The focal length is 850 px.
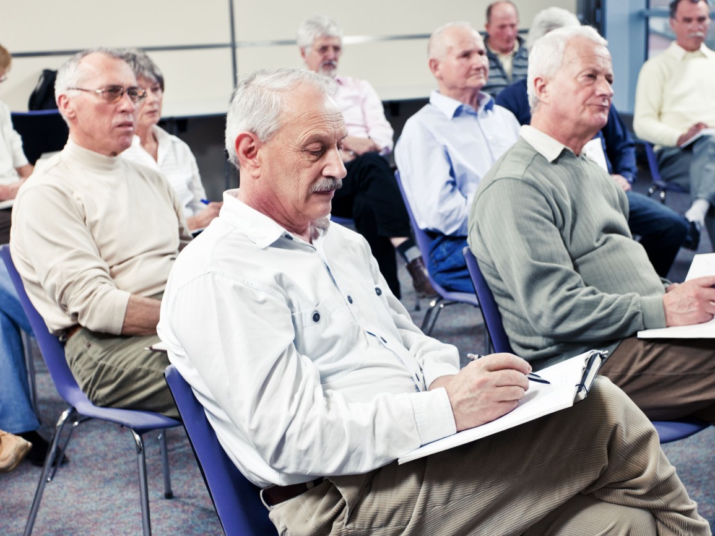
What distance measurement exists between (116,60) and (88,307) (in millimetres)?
736

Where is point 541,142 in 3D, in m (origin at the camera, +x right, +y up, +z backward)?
(0.43, 0.29, -1.99)

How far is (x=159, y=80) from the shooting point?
3.25m

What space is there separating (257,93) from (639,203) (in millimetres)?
2476

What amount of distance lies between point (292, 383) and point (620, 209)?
1247 millimetres

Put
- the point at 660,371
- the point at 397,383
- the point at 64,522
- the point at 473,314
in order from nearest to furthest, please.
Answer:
the point at 397,383
the point at 660,371
the point at 64,522
the point at 473,314

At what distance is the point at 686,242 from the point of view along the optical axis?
3.92 meters

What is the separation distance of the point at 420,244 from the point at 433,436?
5.52 feet

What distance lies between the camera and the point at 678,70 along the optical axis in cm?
478

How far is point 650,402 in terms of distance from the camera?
5.75 ft

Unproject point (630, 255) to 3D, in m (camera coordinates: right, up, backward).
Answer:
(0.62, 0.03, -1.93)

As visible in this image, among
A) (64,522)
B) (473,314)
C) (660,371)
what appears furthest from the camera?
(473,314)

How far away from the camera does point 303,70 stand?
1.38 meters

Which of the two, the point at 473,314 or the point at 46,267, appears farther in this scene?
the point at 473,314

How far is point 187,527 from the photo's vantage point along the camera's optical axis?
216cm

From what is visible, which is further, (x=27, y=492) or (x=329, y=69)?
(x=329, y=69)

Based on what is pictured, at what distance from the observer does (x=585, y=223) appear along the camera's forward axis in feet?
6.33

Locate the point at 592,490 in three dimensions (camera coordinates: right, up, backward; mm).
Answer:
(353, -334, -1274)

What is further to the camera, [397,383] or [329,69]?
[329,69]

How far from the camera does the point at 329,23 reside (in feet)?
14.7

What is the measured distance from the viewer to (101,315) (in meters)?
1.96

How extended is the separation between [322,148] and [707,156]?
11.1 feet

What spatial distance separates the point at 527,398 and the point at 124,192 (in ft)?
4.43
